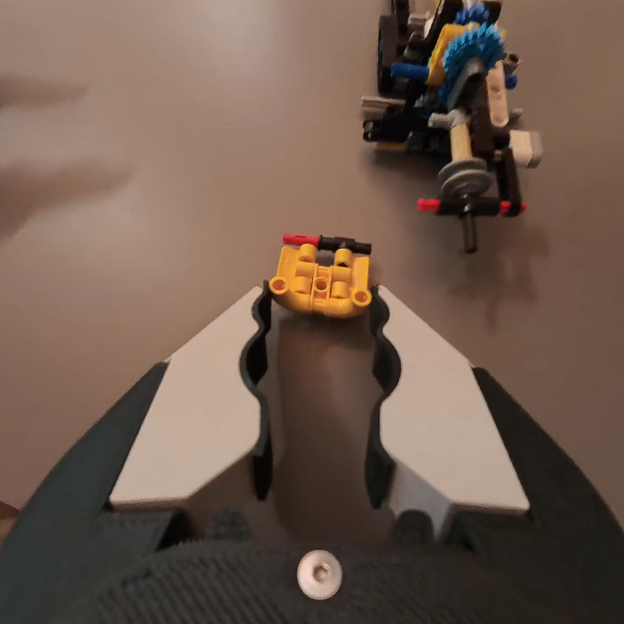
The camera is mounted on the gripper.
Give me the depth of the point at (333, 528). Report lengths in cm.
14.1 centimetres
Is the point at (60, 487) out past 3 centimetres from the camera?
yep
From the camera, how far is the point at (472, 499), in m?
0.061 metres
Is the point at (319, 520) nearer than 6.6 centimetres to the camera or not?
nope
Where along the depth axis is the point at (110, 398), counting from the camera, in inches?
6.0 inches
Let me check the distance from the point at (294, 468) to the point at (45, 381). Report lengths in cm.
10.9 centimetres
